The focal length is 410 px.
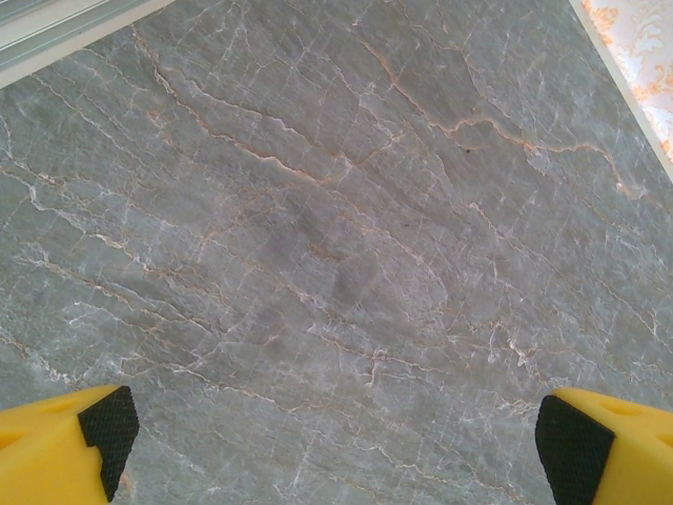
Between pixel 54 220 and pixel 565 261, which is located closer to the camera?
pixel 54 220

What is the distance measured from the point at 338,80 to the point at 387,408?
0.643ft

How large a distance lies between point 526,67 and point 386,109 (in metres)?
0.125

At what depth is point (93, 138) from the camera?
198 mm

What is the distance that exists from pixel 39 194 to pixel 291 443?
0.575 ft

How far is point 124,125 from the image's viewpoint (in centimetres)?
20.4

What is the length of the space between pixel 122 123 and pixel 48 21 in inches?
2.41

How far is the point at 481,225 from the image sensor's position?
0.898ft

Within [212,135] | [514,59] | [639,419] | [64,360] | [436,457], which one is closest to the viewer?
[639,419]

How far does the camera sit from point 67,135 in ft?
0.639

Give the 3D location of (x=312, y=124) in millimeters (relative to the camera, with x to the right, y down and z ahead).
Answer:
(-11, -74, 238)

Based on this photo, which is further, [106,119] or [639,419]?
[106,119]

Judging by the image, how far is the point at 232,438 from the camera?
211mm

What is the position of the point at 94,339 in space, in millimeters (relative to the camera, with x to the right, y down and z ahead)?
(-111, 40, 193)

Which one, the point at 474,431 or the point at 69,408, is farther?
the point at 474,431

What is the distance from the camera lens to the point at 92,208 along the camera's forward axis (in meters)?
0.196

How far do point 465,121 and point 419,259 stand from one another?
100mm

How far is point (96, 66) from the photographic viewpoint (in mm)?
201

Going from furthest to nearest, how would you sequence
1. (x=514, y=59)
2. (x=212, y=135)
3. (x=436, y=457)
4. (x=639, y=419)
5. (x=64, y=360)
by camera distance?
(x=514, y=59) → (x=436, y=457) → (x=212, y=135) → (x=64, y=360) → (x=639, y=419)

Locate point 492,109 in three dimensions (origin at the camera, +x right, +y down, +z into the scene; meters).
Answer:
(0.111, -0.099, 0.284)

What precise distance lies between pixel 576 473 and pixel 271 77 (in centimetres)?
22.3

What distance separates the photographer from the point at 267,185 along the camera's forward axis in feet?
0.743

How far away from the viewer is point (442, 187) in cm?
26.5
